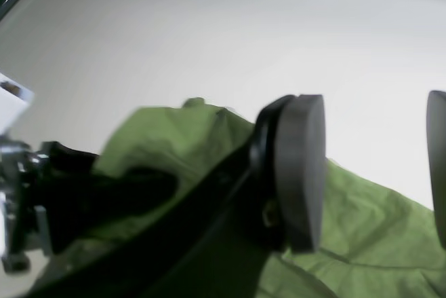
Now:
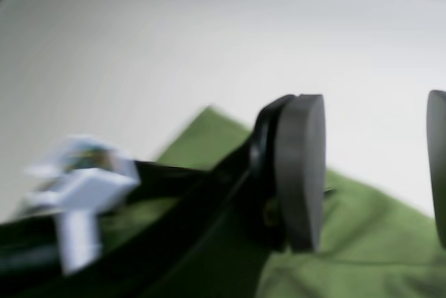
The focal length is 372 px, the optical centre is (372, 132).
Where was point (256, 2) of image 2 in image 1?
[271, 6]
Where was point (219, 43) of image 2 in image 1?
[234, 46]
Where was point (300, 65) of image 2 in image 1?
[315, 68]
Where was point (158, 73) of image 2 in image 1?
[173, 77]
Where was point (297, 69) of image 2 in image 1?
[313, 73]
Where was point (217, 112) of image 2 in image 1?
[233, 115]
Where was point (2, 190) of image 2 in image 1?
hidden
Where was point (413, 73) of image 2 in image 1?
[429, 77]
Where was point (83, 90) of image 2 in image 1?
[98, 93]
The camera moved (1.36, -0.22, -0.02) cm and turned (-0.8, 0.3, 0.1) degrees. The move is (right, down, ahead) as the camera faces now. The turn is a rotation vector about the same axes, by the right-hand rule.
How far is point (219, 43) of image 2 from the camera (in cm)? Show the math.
Same point in image 1: (234, 46)
Lens distortion: small
Corrected for the turn = (234, 46) rotated by (0.8, -0.3, -0.1) degrees = (231, 41)
Parallax in x = 231 − 219 = 12 px
Pixels from centre = 231 − 372 = -141 px
Depth = (focal length × move right − pixels from centre × move ahead) / parallax = (372 × 1.36 − (-141) × (-0.02)) / 12 = (505.92 − 2.82) / 12 = 503.1 / 12 = 41.9 cm
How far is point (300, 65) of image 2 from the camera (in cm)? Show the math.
Same point in image 1: (315, 68)
Lens distortion: small
Corrected for the turn = (315, 68) rotated by (0.8, -0.3, -0.1) degrees = (313, 63)
Parallax in x = 313 − 300 = 13 px
Pixels from centre = 313 − 372 = -59 px
Depth = (focal length × move right − pixels from centre × move ahead) / parallax = (372 × 1.36 − (-59) × (-0.02)) / 13 = (505.92 − 1.18) / 13 = 504.74 / 13 = 38.8 cm
